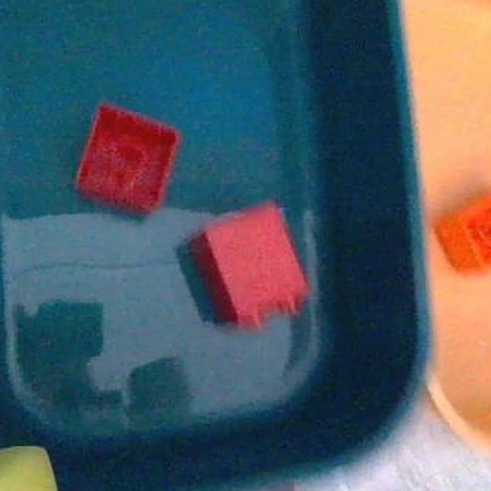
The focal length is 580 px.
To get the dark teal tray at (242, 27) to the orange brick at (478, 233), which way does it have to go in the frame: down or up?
down
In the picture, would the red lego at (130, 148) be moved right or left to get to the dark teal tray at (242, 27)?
right
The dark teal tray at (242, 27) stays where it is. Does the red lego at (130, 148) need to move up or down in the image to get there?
up
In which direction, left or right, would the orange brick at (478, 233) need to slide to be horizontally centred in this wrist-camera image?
left
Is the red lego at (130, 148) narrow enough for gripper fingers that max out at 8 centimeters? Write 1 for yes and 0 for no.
1
